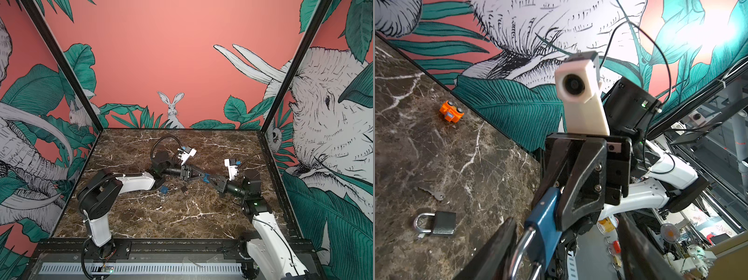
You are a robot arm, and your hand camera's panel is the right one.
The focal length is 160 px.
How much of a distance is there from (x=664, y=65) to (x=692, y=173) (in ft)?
1.247

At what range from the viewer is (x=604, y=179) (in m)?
0.163

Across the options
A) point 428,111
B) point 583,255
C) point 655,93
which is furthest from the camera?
point 655,93

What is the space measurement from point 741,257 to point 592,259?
2.293 metres

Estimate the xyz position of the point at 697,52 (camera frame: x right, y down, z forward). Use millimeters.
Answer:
(484, -289, 532)

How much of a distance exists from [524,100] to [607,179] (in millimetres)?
456

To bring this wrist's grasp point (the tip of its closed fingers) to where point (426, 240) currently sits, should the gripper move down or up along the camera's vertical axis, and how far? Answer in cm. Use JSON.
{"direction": "down", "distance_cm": 8.3}

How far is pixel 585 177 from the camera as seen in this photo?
5.28 inches

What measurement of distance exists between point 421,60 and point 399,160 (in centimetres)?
35.1

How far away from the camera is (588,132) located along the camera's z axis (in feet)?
0.608

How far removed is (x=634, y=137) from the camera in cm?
23.2

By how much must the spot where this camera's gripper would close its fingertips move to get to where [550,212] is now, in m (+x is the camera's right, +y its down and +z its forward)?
(-0.009, -0.002, 0.012)

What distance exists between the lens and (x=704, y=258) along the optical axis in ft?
2.401

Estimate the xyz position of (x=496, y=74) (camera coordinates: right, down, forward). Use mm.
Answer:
(-208, -195, 500)

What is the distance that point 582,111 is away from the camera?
170 mm

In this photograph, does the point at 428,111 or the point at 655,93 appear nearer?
the point at 428,111

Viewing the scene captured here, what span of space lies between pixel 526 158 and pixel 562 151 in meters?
0.406

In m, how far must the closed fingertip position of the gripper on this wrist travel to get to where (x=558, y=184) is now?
0.042

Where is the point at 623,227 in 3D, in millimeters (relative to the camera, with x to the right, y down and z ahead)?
(34, 45, 87)

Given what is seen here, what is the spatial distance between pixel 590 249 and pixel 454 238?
421 mm

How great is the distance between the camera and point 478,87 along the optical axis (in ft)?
1.687

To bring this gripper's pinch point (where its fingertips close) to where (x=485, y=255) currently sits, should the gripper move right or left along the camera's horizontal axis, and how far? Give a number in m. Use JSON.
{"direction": "left", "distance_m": 0.034}

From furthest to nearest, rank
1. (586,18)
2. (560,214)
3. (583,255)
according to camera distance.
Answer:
(583,255) → (586,18) → (560,214)

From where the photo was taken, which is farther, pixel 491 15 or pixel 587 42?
pixel 587 42

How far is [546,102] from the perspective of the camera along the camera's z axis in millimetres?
568

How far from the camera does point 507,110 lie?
566 millimetres

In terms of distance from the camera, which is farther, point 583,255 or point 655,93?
point 655,93
